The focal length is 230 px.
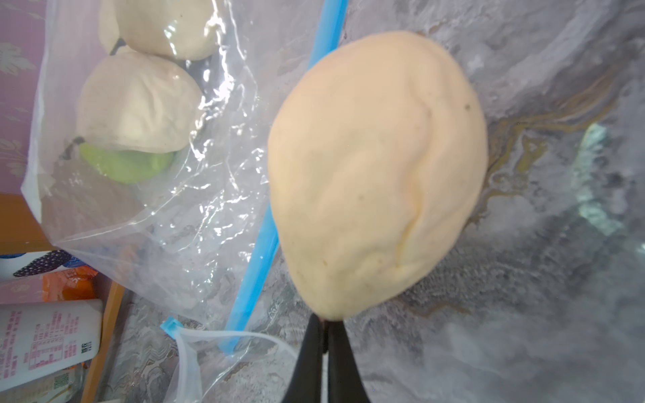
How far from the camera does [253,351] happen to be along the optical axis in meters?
0.165

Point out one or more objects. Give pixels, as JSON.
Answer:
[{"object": "pear", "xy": [377, 175]}]

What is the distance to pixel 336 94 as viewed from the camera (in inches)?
2.68

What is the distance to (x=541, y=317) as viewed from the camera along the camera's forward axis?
8.3 centimetres

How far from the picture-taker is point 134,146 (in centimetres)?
17.5

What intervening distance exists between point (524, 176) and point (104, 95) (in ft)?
0.828

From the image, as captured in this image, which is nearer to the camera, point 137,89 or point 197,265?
point 137,89

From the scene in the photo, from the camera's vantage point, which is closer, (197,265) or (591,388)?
(591,388)

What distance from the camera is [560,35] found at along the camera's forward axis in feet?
0.279

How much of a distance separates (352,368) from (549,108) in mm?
112

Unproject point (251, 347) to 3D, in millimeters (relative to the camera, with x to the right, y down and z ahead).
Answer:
(-52, 103, 167)

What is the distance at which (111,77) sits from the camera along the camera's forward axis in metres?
0.161

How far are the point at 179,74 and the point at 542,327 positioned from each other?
0.258 m

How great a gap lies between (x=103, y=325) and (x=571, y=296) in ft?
1.407

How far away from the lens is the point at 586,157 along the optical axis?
0.261 feet

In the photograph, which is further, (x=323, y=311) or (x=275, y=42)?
(x=275, y=42)

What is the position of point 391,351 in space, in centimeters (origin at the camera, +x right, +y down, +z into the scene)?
(3.4, 7.1, 11.2)

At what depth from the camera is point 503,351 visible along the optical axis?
0.089 meters
